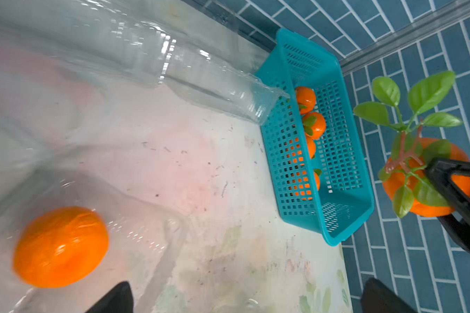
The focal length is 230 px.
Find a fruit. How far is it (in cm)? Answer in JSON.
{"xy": [63, 243], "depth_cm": 17.9}
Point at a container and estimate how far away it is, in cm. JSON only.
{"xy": [330, 210], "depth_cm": 51.8}
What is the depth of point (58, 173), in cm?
23.0
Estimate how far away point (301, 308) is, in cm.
45.0
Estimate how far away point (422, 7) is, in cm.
53.2
